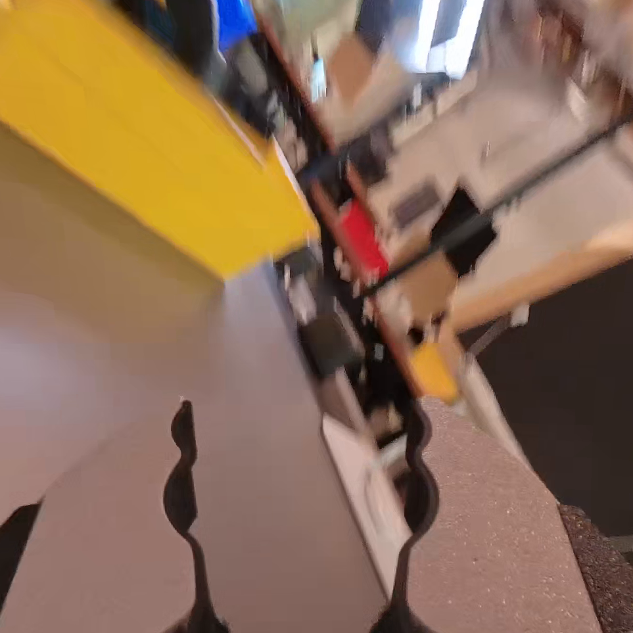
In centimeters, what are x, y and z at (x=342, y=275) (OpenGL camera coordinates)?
(11.8, 15.0, -255.8)

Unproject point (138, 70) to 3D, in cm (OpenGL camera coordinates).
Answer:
(-10.1, 13.1, -33.6)

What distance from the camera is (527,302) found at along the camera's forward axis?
585 mm

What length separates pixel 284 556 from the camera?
32.7 centimetres

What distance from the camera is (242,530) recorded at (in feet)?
0.98

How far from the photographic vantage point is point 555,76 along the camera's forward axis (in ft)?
18.61

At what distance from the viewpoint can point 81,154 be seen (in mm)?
372

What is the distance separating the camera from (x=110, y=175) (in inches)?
15.48

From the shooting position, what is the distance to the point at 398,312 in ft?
7.25

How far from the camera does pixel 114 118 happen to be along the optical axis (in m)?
0.36

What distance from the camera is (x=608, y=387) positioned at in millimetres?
517

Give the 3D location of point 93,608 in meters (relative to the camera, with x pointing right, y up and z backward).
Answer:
(-0.031, -0.040, -0.065)
